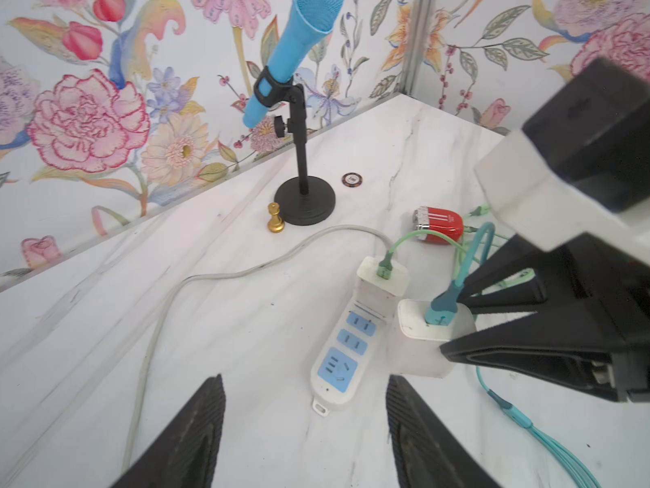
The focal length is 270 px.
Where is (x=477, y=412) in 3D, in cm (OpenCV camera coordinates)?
(16.0, 16.6, 30.6)

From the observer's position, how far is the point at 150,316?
0.361 metres

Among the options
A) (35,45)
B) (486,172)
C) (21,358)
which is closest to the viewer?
(486,172)

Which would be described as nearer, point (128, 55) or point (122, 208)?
point (128, 55)

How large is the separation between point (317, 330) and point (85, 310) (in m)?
0.325

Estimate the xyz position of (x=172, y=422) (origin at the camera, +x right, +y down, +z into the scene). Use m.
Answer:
(-0.040, 0.044, 0.070)

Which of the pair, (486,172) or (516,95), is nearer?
(486,172)

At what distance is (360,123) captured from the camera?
26.49 inches

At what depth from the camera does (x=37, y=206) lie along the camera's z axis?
15.07 inches

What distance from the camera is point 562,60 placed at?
56.2 cm

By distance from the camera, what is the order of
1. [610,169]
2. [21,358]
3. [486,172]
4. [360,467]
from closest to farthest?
[610,169] → [486,172] → [360,467] → [21,358]

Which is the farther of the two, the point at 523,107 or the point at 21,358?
the point at 523,107

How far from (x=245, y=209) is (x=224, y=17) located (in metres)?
0.288

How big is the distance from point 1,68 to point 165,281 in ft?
0.996

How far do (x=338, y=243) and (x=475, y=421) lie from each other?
26.2 cm

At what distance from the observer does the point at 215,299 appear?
377mm

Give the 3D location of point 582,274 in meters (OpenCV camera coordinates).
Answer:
(0.110, 0.012, 0.126)

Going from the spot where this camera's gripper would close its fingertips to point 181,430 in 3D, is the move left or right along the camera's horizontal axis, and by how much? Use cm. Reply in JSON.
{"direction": "left", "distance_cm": 3.0}

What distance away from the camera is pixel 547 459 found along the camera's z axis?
28.4 cm

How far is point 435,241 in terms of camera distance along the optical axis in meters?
0.435

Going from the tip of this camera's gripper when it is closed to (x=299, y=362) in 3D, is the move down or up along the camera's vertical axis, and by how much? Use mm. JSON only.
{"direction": "down", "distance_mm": 85}

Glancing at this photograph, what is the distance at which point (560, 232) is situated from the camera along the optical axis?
0.082 meters

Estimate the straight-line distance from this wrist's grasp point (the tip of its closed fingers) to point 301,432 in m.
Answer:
0.236

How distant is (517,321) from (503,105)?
2.358 feet

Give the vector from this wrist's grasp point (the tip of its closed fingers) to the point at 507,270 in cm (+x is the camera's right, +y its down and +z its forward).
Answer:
(10.0, -3.6, 5.2)

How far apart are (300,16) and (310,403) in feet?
1.248

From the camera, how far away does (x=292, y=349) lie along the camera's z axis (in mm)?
339
